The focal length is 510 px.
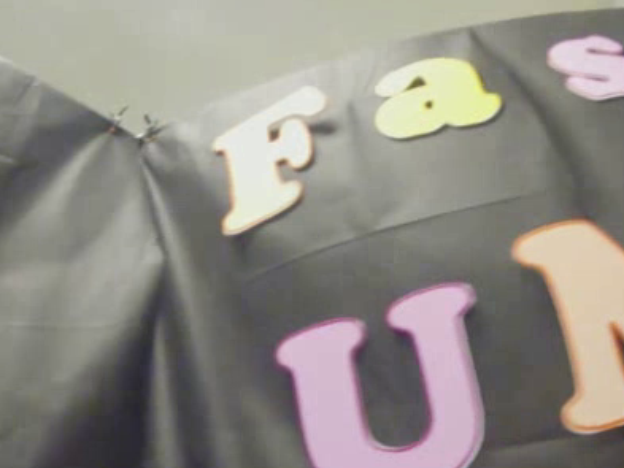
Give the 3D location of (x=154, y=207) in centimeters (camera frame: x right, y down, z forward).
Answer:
(-32.2, -7.6, 103.5)

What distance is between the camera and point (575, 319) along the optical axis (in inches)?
21.88

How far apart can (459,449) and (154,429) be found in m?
0.435

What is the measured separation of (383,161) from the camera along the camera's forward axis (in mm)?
838

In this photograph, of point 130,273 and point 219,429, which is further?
point 130,273

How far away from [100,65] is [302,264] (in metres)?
0.999

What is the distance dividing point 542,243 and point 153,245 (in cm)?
67.9

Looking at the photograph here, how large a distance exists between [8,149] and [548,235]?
957 millimetres

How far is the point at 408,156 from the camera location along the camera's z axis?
824 mm

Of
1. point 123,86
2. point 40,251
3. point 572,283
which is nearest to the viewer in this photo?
point 572,283

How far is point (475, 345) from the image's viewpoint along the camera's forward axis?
583 mm

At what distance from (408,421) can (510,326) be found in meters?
0.183

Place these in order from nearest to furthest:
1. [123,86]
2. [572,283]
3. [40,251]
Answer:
1. [572,283]
2. [40,251]
3. [123,86]

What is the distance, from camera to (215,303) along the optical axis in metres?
0.791

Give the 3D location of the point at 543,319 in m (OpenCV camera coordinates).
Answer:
(0.284, 0.106, 0.573)

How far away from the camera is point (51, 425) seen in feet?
1.858

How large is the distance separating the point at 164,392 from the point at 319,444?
271 mm

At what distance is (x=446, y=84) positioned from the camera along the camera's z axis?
2.942 feet

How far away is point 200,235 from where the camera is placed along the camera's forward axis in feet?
2.980

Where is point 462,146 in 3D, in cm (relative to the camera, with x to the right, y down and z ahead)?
(23.8, -17.2, 79.7)

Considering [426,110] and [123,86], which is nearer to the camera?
[426,110]

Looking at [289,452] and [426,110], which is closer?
[289,452]

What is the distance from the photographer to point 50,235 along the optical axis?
0.834 meters
